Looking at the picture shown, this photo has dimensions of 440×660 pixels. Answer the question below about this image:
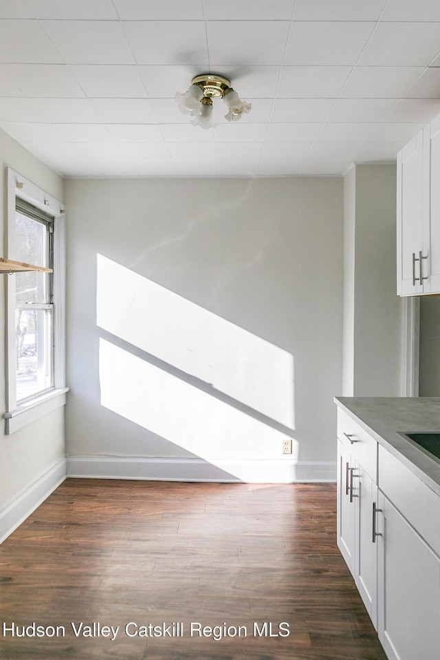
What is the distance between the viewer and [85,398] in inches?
151

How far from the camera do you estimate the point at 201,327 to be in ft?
12.3

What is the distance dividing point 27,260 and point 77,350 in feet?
2.70

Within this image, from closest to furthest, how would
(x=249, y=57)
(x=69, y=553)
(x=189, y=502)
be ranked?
(x=249, y=57) < (x=69, y=553) < (x=189, y=502)

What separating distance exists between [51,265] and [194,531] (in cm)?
219

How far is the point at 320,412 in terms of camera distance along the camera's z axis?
148 inches

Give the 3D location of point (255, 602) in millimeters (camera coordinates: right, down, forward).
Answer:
(160, 1229, 2201)

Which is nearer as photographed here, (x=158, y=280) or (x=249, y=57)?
(x=249, y=57)

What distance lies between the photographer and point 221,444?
3.78 meters

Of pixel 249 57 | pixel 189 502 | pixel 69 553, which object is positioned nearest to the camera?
pixel 249 57

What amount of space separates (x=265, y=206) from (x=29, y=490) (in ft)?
8.53

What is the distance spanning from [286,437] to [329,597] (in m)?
1.57

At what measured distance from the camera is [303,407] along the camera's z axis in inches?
147

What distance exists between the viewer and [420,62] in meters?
2.01

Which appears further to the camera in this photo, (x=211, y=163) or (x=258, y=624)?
(x=211, y=163)

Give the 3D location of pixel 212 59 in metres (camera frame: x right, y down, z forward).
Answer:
(-0.03, -1.10, 1.99)

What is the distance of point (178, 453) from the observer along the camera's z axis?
3.81m

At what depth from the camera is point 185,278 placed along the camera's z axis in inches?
148

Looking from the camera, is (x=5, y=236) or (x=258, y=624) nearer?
(x=258, y=624)

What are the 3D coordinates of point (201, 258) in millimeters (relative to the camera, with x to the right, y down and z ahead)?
(-145, -551, 3744)

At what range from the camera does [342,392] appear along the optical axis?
3.71m

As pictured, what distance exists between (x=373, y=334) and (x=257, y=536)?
157cm

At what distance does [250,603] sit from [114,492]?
1.62m
